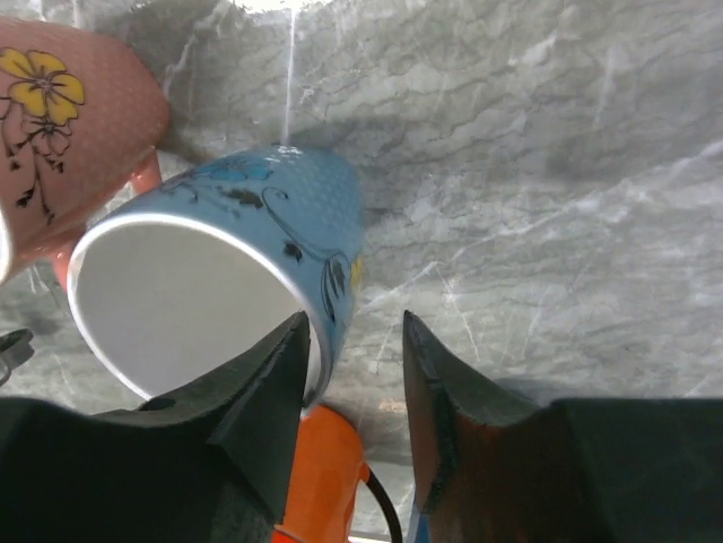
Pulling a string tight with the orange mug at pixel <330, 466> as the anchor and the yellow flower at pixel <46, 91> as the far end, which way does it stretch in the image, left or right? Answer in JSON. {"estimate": "left"}
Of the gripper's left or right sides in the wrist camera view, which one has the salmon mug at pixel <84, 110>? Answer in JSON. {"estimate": "left"}
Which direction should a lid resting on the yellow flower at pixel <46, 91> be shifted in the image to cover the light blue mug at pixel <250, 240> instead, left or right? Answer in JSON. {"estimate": "right"}
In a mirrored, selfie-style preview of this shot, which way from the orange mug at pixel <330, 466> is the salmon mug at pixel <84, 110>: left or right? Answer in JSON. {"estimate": "right"}
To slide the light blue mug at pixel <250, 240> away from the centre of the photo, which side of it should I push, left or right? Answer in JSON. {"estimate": "right"}
